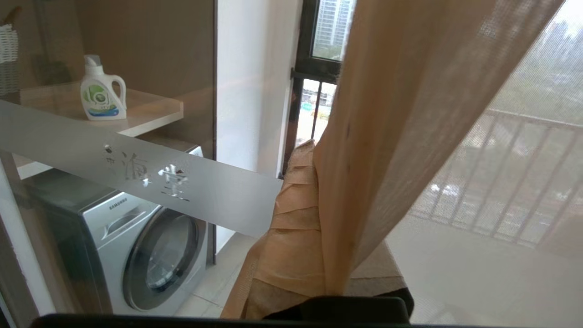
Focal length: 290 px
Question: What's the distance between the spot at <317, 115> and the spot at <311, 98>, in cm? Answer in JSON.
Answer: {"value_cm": 10.1}

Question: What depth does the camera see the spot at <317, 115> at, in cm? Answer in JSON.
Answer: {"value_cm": 170.2}

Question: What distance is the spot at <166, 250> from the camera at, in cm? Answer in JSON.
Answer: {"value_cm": 115.4}

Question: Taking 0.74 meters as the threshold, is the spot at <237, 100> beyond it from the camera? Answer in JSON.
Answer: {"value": true}

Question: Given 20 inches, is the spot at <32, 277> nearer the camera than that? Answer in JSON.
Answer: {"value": false}

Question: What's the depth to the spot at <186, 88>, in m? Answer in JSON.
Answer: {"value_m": 1.204}

